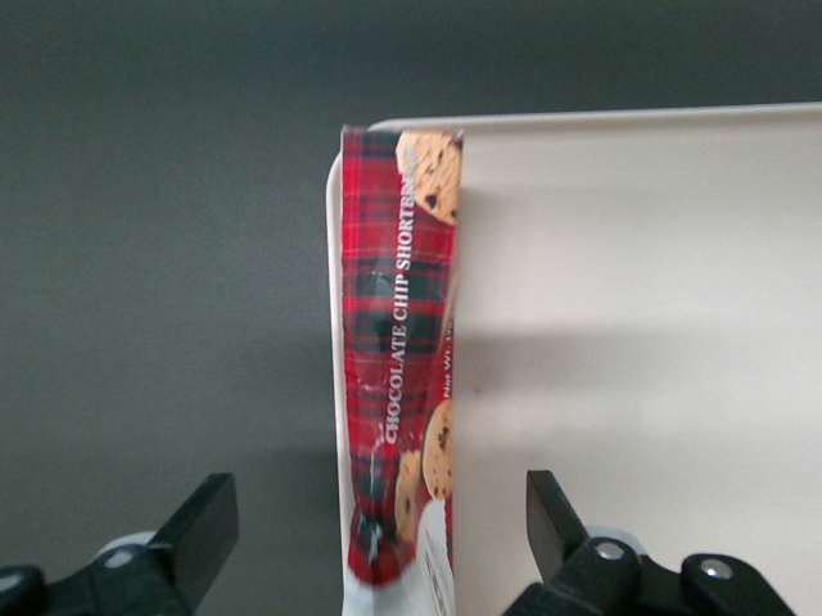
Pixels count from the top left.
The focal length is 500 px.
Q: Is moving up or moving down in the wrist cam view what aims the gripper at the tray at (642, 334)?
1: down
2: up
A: 2
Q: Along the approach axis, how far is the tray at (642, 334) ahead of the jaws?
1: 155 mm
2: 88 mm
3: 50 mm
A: 2
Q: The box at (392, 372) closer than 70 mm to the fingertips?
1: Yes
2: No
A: 1
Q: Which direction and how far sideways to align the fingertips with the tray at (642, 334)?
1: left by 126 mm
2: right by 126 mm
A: 2
